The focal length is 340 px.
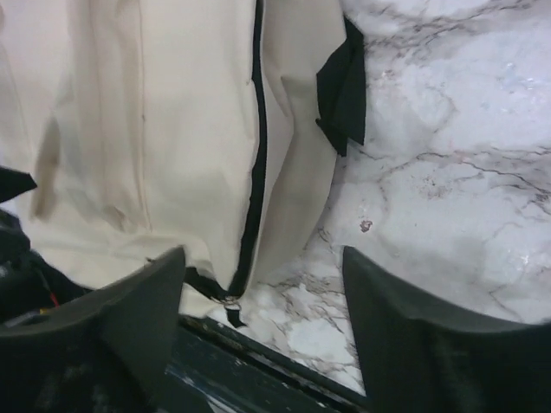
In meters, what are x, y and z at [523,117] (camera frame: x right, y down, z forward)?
(0.140, -0.050, 0.188)

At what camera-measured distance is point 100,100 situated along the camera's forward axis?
27.9 centimetres

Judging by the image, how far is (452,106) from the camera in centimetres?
20.4

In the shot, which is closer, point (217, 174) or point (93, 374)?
point (93, 374)

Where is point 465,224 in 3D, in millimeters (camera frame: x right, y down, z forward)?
(121, 12, 213)

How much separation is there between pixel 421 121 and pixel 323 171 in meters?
0.069

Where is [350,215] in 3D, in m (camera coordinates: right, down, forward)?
(0.055, 0.006, 0.248)

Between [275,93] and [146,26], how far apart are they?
15.1cm

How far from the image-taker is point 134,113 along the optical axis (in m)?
0.282

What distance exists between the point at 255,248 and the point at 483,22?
0.600 feet

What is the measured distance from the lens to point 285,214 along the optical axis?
0.724ft

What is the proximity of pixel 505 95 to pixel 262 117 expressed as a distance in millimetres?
140

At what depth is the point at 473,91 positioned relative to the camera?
0.197 meters

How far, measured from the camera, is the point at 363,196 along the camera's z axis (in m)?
0.241

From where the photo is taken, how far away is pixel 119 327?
8.1 centimetres

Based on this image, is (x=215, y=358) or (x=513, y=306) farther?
(x=215, y=358)

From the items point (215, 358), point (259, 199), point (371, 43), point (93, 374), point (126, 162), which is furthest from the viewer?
point (215, 358)

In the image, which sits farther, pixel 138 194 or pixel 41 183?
pixel 41 183

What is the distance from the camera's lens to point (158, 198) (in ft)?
0.976

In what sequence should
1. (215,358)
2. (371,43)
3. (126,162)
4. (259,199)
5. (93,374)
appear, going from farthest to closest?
(215,358) > (126,162) > (371,43) > (259,199) > (93,374)

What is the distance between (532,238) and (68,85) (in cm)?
35.5

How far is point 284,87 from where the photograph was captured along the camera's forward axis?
18.6 centimetres

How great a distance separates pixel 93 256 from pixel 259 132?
0.288 metres
